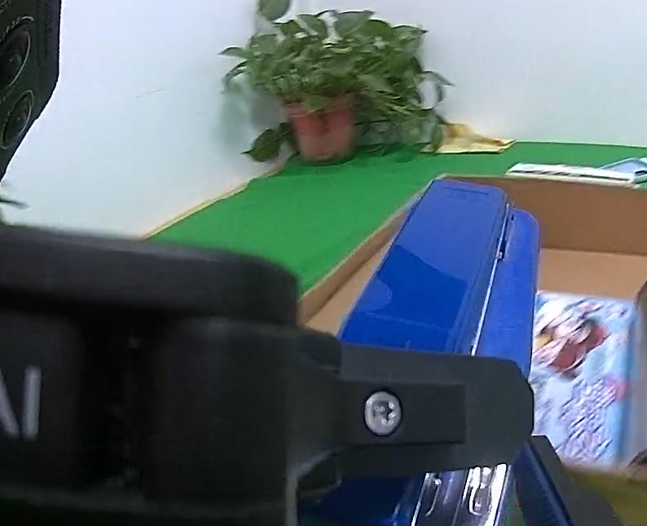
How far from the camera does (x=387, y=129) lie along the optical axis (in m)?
1.109

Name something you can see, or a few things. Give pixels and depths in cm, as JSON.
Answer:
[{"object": "potted plant", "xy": [334, 86], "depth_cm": 96.6}, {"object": "colourful packet", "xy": [579, 361], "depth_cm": 27.9}]

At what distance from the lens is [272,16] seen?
3.386 feet

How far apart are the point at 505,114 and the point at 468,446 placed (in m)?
1.065

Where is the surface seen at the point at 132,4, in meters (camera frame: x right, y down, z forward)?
(-0.373, -0.486, 0.802)

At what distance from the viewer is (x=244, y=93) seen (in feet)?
3.522

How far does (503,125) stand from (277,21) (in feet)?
1.849

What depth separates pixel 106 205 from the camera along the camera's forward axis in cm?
84.4

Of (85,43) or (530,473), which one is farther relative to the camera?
(85,43)

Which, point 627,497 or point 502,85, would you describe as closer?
point 627,497

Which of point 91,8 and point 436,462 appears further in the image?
point 91,8

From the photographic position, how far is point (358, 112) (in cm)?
109.2

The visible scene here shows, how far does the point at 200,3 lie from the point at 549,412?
1.005 meters

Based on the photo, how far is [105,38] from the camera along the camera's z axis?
0.776m

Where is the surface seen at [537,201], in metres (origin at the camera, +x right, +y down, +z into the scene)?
(0.226, -0.069, 0.497)

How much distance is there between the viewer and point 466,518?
0.349ft

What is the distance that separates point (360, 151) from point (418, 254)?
1040 millimetres

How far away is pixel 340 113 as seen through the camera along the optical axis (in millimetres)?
1057
